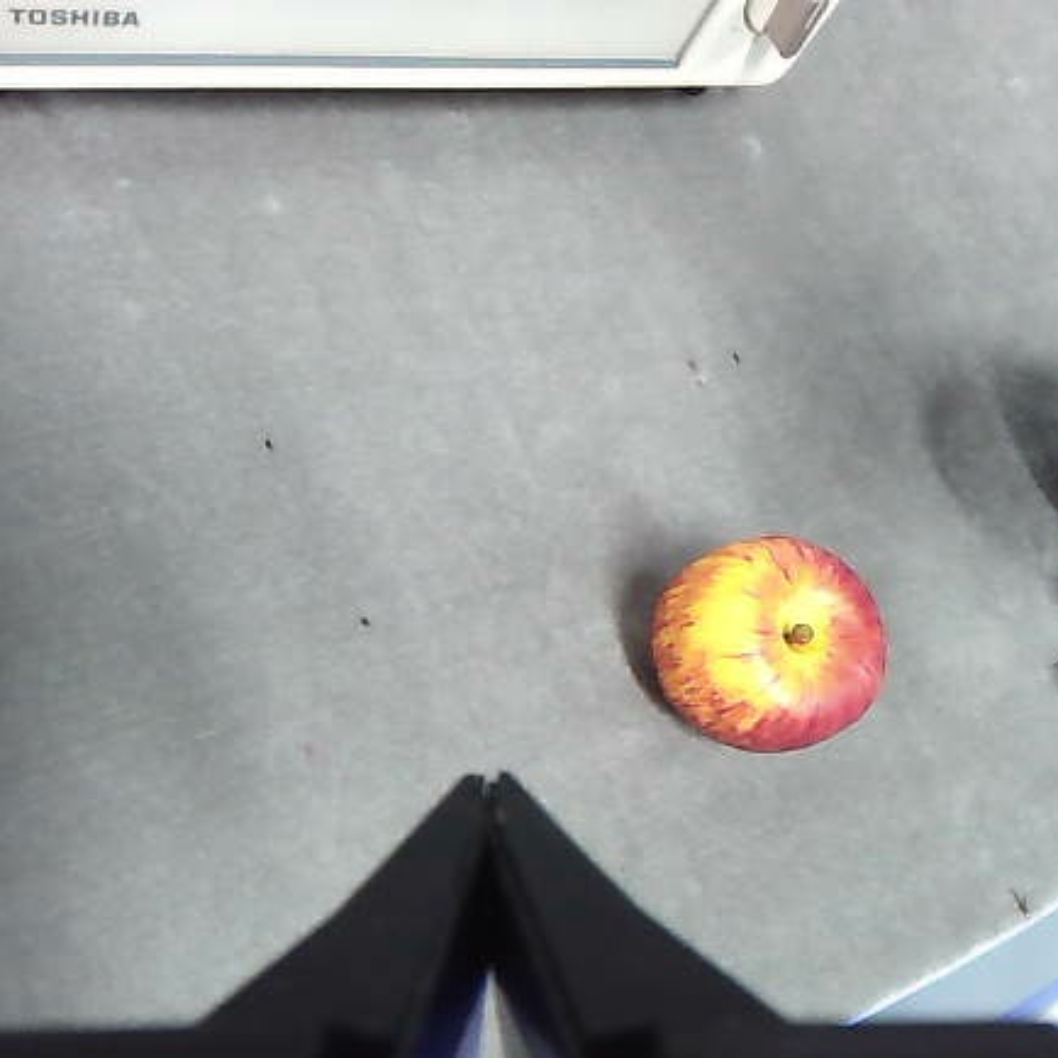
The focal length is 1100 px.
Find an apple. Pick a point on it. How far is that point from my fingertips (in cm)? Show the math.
Where the fingertips would meet: at (495, 852), depth ≈ 12.3 cm
Apple: at (769, 632), depth ≈ 35.9 cm
Ahead = object depth - fingertip depth = 35.9 - 12.3 = 23.6 cm
Right of the fingertips ≈ 9.1 cm
Down from the fingertips ≈ -1.5 cm
Straight-line distance = √(ahead² + right² + down²) = √(23.6² + 9.1² + (-1.5)²) = 25.3 cm
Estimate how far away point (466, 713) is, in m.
0.376
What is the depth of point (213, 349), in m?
0.396
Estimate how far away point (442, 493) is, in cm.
40.6
